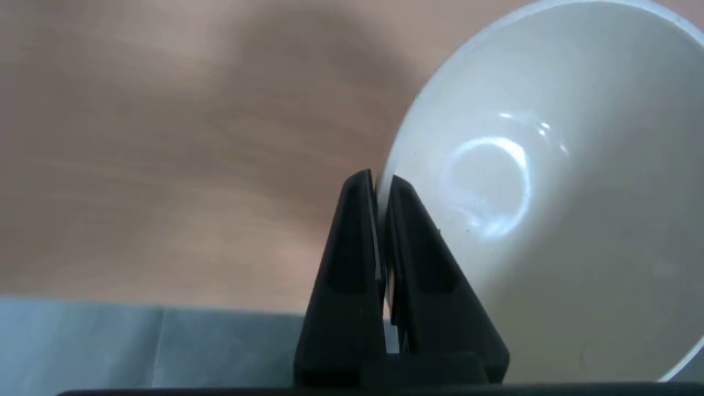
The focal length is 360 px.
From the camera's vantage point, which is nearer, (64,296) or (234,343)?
(64,296)

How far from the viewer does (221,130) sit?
0.220 metres

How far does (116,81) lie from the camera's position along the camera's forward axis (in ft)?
0.684

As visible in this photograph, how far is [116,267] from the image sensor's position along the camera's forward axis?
198 millimetres

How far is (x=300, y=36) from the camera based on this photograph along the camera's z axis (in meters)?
0.239

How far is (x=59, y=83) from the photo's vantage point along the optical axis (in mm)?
202

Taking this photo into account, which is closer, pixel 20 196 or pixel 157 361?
pixel 20 196

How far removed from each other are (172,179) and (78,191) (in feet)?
0.159

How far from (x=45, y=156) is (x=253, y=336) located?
0.827 metres

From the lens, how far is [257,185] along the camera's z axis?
0.222 metres

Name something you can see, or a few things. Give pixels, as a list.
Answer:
- bowl (550, 198)

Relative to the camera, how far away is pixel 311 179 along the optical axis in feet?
0.753

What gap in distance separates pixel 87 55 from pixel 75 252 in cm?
11.4

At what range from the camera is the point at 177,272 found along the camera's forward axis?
8.09 inches

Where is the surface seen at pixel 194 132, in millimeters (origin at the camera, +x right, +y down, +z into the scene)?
(-95, -42, 216)

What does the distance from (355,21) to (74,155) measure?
19.4cm

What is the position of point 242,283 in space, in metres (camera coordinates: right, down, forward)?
(-0.065, 0.048, 0.213)
